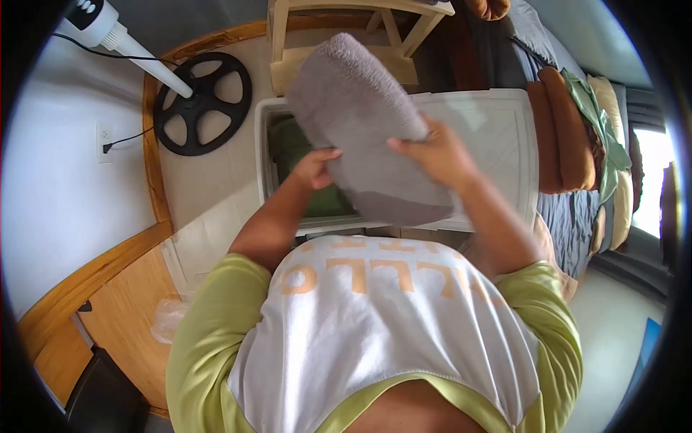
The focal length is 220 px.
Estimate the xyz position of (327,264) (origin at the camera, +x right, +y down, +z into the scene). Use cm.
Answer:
(-1.2, 4.6, 21.5)

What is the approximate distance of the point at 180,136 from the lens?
595mm

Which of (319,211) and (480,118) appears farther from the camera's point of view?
(319,211)

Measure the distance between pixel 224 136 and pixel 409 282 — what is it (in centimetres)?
75.6

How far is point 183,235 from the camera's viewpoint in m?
0.70

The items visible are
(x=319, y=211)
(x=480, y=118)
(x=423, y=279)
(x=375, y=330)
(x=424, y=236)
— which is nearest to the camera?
(x=375, y=330)

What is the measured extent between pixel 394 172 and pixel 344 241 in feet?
0.41

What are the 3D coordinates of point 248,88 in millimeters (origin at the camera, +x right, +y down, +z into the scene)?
(-325, -460, 649)

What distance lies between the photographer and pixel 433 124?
0.24 metres

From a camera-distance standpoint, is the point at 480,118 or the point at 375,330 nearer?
the point at 375,330

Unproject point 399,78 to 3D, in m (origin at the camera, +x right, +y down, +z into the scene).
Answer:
(0.200, -0.462, 0.615)

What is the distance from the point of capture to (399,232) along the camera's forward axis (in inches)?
35.07

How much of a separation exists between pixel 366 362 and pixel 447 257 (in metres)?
0.15

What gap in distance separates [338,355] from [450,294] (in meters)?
0.12

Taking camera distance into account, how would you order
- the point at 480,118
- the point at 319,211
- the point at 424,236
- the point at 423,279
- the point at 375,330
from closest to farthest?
the point at 375,330 → the point at 423,279 → the point at 480,118 → the point at 319,211 → the point at 424,236

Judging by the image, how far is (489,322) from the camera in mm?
154

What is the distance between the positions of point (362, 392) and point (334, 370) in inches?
1.00

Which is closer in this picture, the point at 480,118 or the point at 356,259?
the point at 356,259

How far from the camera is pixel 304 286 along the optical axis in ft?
0.63

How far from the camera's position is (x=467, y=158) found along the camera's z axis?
9.61 inches

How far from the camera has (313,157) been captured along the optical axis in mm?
407

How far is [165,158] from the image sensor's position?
2.059ft

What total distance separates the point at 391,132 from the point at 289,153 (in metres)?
0.43
